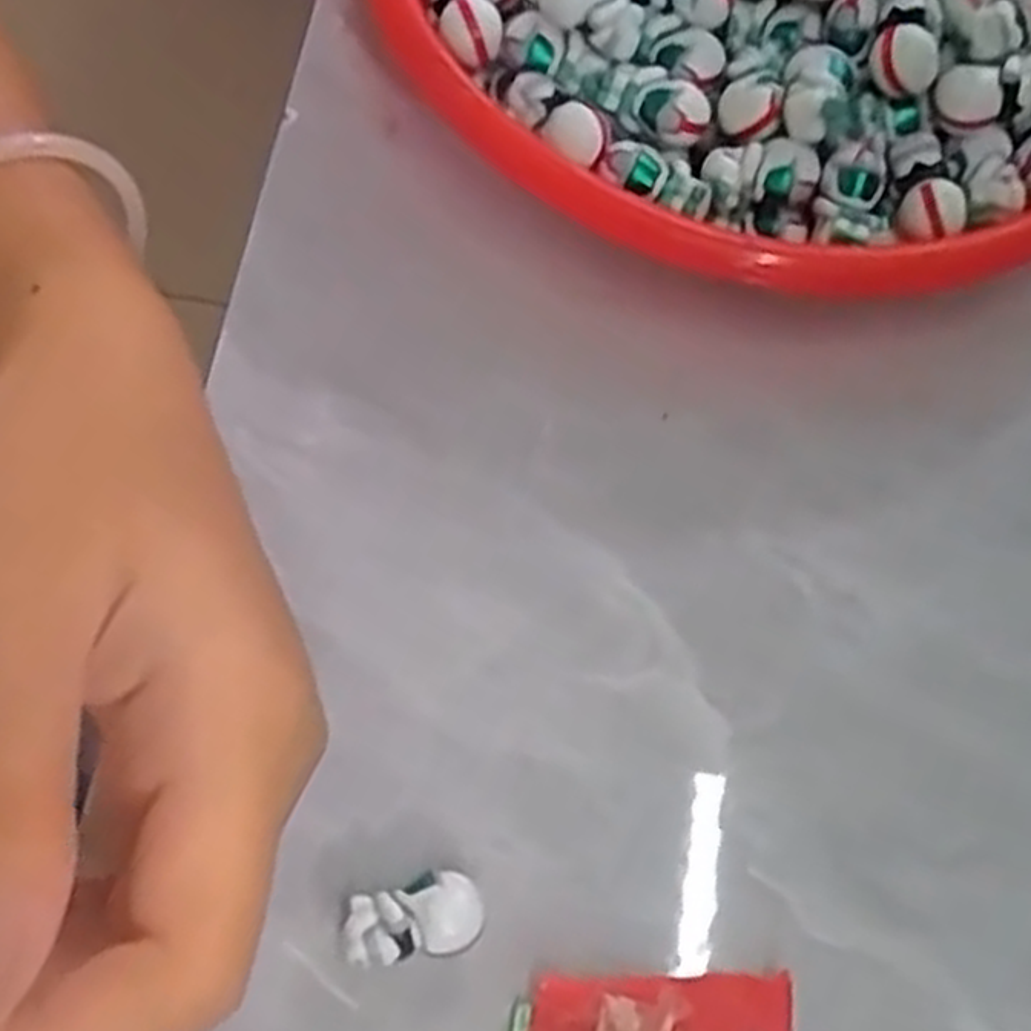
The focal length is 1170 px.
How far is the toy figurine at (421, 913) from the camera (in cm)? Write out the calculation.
Edges: (340, 930), (484, 907)
True span ≈ 2.6 cm
Span in the image = √((484 − 340)² + (930 − 907)²) = 146 px
Distance = focal length × true span ÷ span in the image = 1170 × 2.6 ÷ 146 = 20.8 cm
